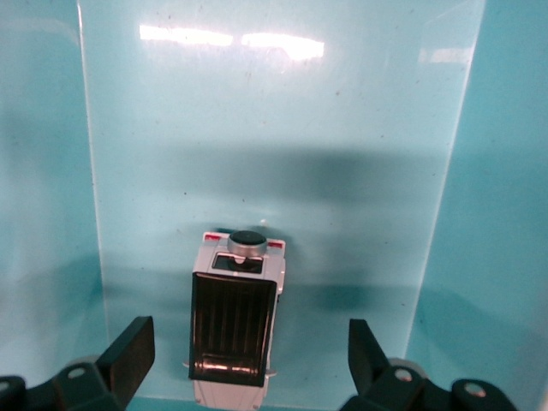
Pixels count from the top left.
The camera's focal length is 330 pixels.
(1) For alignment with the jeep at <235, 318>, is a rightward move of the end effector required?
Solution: no
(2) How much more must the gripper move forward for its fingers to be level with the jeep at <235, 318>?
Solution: About 0.3 in.
